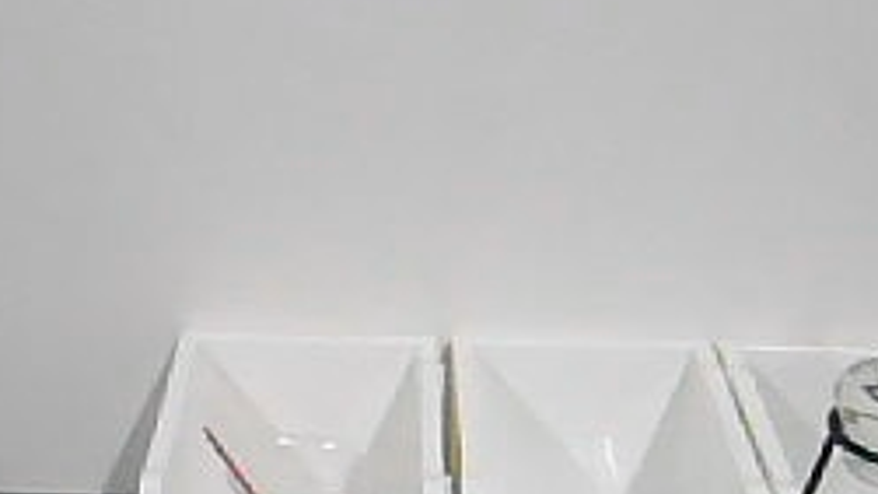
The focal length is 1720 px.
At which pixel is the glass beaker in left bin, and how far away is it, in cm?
(295, 488), 104.1 cm
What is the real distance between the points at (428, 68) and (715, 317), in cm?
22.4
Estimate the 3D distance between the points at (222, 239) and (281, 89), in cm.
9.7
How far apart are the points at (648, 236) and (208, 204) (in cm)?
25.5
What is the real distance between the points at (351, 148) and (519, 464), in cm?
21.8
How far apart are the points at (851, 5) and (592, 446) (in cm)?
29.1
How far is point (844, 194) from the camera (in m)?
0.982
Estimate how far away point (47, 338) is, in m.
1.032
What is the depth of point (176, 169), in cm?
98.9
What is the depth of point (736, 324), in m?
1.010
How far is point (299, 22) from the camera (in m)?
0.953
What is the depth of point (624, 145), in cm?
97.1
